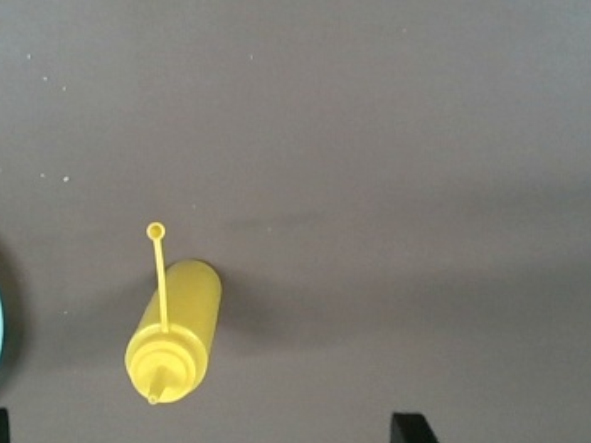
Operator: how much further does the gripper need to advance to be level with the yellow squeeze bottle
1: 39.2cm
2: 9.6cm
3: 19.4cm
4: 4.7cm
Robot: 3
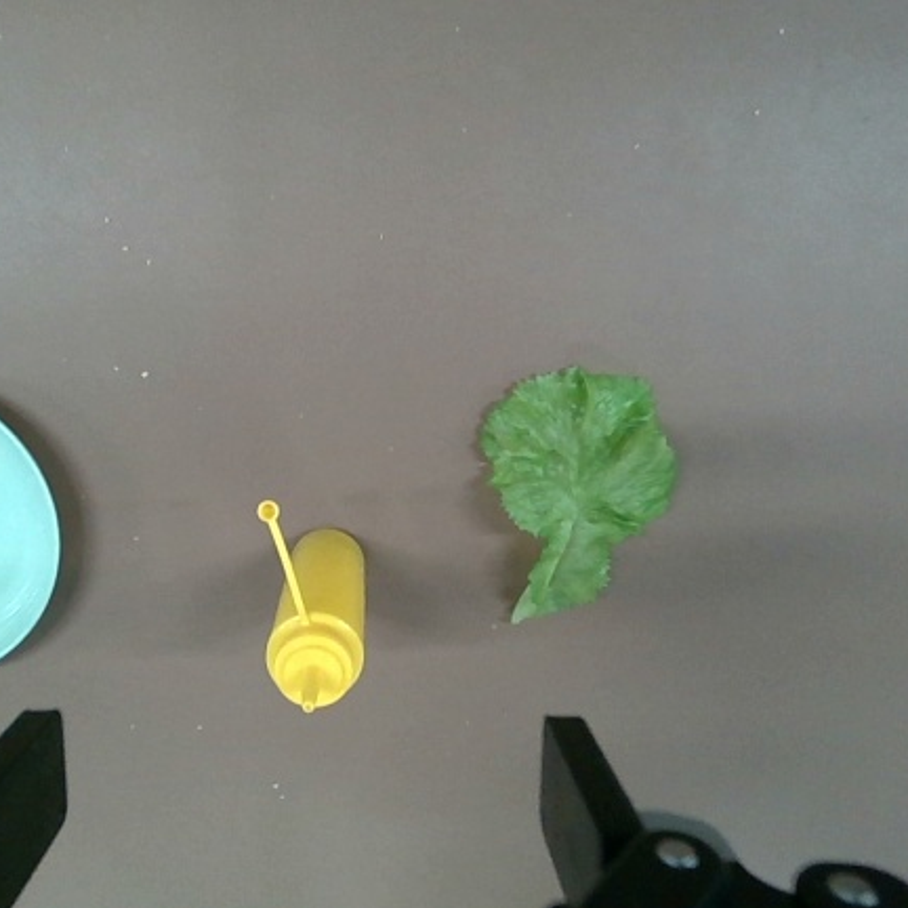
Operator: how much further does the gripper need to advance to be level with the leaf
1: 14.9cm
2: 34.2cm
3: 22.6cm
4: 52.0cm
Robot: 2
